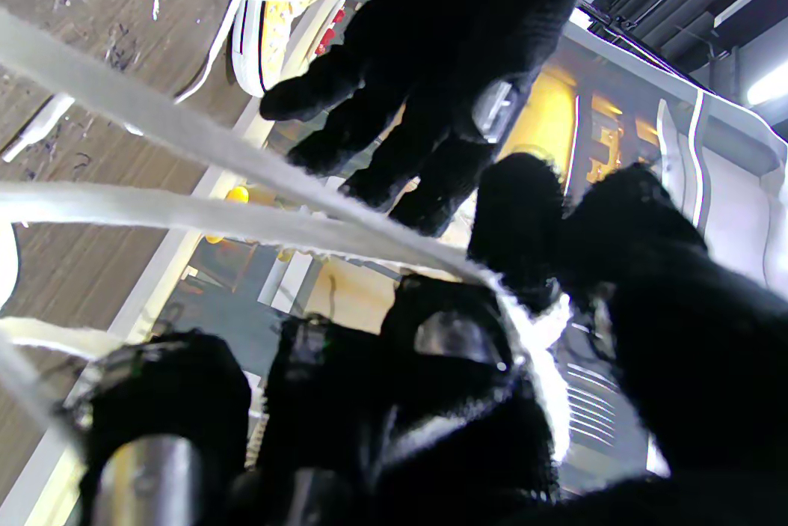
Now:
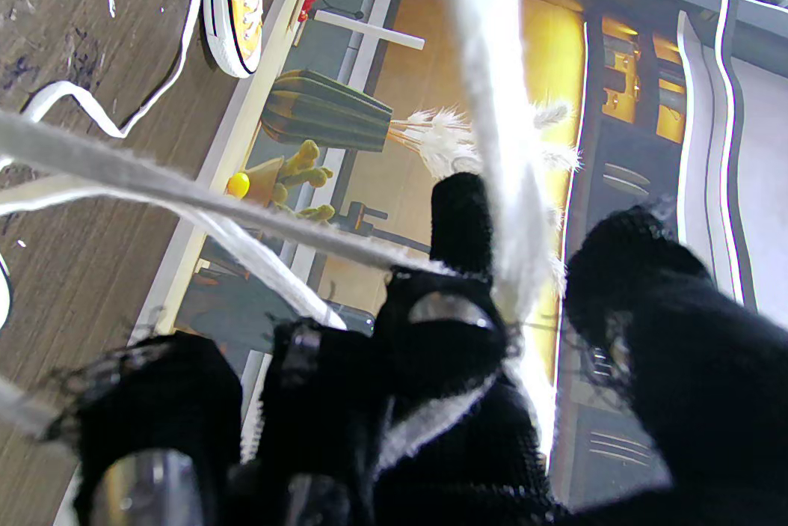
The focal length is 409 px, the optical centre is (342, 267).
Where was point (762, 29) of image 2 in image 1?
[730, 126]
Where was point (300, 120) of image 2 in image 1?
hidden
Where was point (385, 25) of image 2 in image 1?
hidden
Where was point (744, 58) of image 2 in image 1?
[713, 149]
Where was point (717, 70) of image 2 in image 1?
[689, 156]
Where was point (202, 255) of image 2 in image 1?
[191, 263]
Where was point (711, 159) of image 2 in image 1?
hidden
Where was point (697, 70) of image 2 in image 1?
[673, 154]
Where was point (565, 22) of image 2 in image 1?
[560, 93]
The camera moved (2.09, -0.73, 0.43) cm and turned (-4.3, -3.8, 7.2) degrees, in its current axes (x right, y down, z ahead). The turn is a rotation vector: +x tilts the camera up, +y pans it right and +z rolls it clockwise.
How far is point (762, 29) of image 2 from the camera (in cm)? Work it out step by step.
Match in image 1: (730, 126)
Lens distortion: too large to triangulate
Depth ≈ 69.9 cm
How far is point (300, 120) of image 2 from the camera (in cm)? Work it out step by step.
Match in image 1: hidden, so can't triangulate
Depth ≈ 56.2 cm
